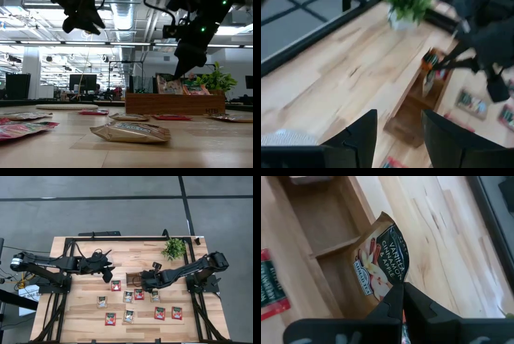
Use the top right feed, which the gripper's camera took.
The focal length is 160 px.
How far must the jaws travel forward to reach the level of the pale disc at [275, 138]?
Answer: 0.140 metres.
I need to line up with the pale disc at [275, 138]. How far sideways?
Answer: Left by 0.212 metres.
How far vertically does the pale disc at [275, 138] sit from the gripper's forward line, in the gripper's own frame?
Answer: Down by 0.126 metres.
